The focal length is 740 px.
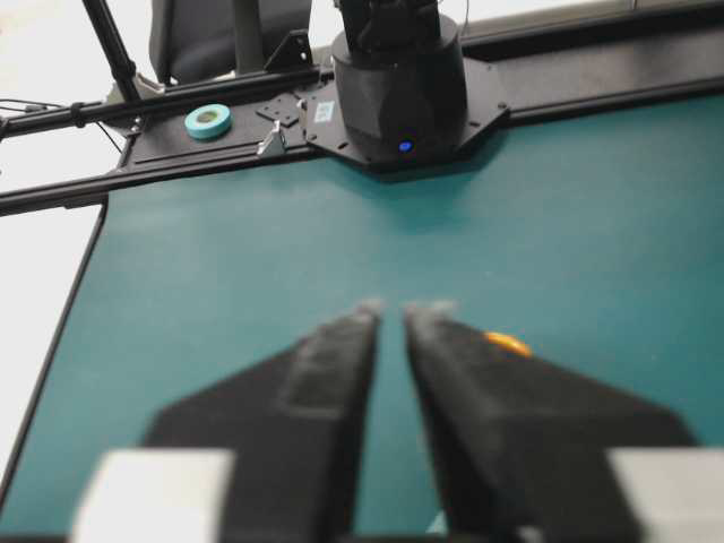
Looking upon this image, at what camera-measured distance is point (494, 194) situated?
0.585m

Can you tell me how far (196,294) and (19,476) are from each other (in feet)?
0.591

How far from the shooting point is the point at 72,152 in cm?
79.8

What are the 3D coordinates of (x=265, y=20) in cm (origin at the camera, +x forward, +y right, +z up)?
(130.2, -16.3, 46.7)

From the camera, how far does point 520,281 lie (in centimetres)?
51.5

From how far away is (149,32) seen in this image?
4.567 feet

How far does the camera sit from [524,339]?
0.479 m

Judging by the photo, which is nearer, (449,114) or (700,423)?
(700,423)

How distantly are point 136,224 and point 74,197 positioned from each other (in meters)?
0.103

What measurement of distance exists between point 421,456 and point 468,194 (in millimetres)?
232

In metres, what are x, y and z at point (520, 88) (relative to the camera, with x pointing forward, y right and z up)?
(0.668, 0.149, 0.178)

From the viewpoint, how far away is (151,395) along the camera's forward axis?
53.1 cm

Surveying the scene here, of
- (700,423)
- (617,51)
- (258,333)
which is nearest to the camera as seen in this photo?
(700,423)

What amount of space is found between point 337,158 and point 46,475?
342 mm

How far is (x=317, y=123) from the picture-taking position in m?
0.668

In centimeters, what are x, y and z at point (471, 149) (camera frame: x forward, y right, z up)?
(61.4, 9.5, 11.2)

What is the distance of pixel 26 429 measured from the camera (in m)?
0.524

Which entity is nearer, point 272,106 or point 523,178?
point 523,178

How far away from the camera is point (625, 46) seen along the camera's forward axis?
687 millimetres

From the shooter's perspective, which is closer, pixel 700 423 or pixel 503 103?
pixel 700 423

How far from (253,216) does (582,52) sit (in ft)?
1.137

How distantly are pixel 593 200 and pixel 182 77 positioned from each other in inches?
38.75

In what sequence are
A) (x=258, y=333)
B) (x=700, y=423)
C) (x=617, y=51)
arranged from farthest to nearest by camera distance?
(x=617, y=51), (x=258, y=333), (x=700, y=423)
